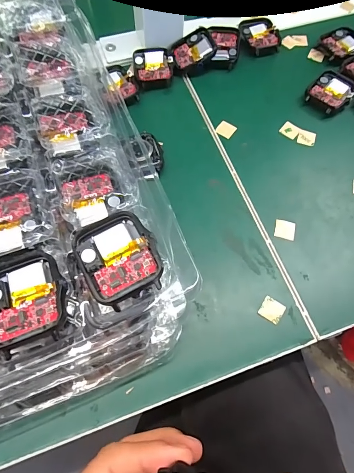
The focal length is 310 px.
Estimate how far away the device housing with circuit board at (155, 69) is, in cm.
30.5
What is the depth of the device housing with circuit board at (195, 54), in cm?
31.0
